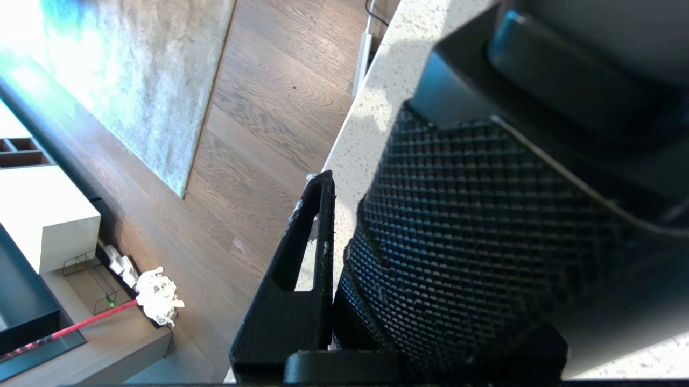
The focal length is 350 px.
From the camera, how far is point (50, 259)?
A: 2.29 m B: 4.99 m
A
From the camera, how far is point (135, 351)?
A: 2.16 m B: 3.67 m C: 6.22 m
A
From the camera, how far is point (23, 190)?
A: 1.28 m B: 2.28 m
B
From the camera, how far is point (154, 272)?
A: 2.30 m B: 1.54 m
A
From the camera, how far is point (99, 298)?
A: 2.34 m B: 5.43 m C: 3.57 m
A
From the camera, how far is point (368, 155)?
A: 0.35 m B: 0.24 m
A
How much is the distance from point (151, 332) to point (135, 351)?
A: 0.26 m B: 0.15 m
B
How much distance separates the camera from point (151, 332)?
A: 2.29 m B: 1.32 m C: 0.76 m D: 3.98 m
A
